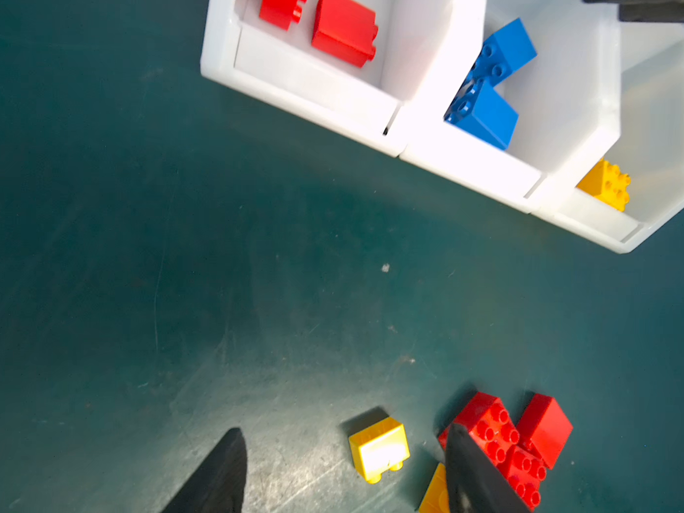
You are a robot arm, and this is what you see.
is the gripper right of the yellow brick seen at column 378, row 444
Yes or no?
no
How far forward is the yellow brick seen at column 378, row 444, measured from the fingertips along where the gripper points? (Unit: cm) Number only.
5.7
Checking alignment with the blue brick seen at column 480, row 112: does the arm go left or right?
right
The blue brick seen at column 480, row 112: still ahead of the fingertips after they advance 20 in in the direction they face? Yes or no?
no
